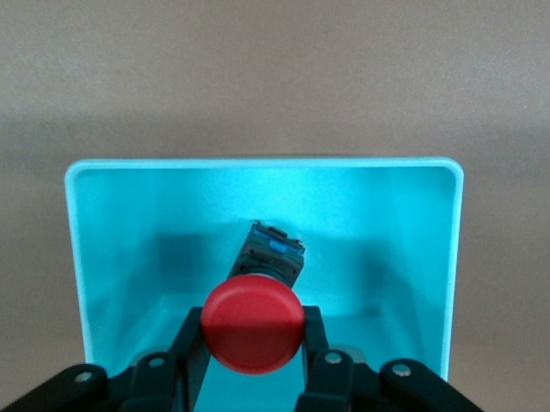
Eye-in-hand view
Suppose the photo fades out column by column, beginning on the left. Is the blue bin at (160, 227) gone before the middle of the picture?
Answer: Yes.
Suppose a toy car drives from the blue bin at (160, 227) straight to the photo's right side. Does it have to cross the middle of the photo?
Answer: Yes.
